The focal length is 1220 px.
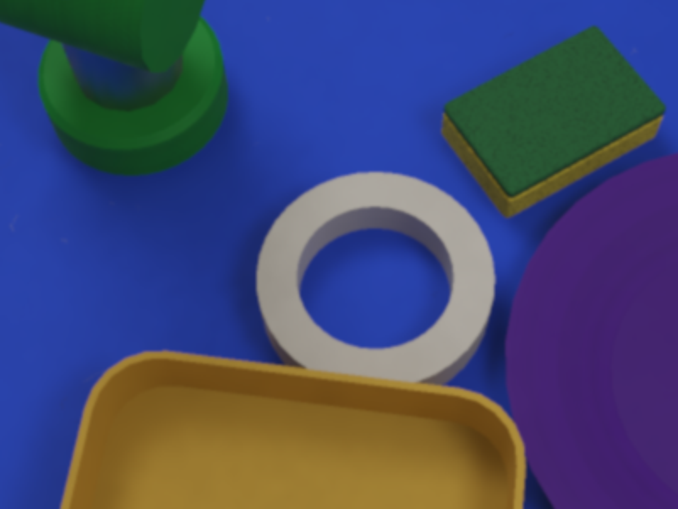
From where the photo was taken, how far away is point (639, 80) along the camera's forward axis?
63.2 cm

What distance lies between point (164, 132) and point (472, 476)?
228 millimetres

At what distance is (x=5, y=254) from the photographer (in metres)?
0.628

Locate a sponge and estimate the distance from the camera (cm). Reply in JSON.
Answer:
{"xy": [552, 120], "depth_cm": 62.2}

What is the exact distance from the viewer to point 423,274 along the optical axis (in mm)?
618

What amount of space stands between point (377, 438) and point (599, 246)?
0.146m

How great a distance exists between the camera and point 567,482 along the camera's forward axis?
0.555 m

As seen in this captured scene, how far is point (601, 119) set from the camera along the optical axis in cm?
62.2

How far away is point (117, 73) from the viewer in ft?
1.942

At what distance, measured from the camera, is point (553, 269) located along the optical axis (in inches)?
23.64

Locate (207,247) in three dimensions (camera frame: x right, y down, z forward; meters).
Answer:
(-0.068, -0.003, 0.627)

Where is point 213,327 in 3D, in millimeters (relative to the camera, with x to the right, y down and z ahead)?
(-62, 36, 608)

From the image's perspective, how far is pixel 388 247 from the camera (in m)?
0.625
